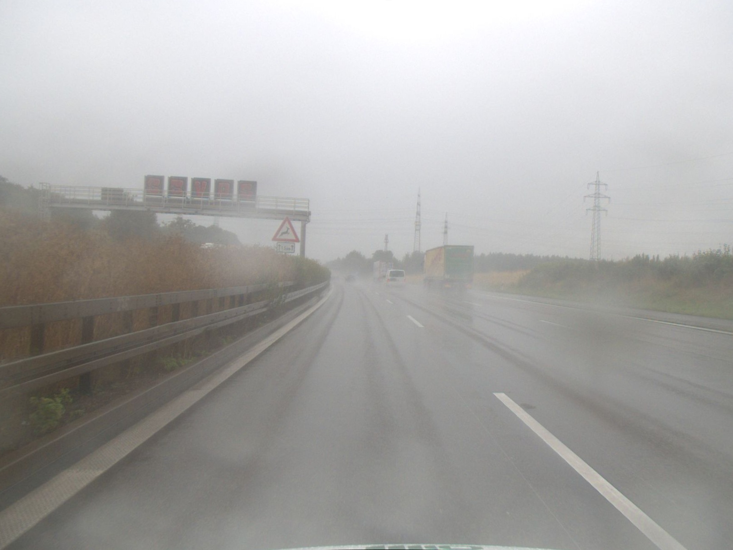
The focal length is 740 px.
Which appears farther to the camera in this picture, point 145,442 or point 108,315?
point 108,315

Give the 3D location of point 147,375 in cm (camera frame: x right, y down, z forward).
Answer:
(-286, 125, 974)

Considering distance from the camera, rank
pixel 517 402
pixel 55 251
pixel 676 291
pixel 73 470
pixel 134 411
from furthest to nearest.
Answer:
pixel 676 291 → pixel 517 402 → pixel 134 411 → pixel 55 251 → pixel 73 470

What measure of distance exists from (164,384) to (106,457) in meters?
3.34

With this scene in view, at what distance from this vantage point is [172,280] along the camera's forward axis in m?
12.6

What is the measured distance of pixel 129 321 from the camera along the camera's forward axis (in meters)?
9.89

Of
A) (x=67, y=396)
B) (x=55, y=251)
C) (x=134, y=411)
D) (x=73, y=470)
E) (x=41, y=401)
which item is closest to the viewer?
(x=73, y=470)

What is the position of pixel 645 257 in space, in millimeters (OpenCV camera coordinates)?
(18747, -1089, 49216)

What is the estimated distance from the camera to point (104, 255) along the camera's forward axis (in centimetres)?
889

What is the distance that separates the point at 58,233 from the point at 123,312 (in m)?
2.24

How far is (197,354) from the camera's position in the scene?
38.5 ft

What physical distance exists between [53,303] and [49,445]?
1.55 m

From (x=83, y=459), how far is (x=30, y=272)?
6.77 feet

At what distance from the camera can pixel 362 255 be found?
30.7 m

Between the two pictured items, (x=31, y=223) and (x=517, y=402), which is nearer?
(x=31, y=223)

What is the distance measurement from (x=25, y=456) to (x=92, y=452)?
0.61 metres

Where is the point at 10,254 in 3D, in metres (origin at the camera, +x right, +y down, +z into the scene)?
(-3.10, -0.17, 6.54)

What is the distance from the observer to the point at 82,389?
8.63 meters

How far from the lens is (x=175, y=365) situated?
34.6 feet

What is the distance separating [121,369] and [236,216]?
68.7ft

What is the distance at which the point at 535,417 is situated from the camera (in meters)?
7.71

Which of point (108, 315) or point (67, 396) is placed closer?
point (67, 396)

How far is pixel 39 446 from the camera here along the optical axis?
588 centimetres
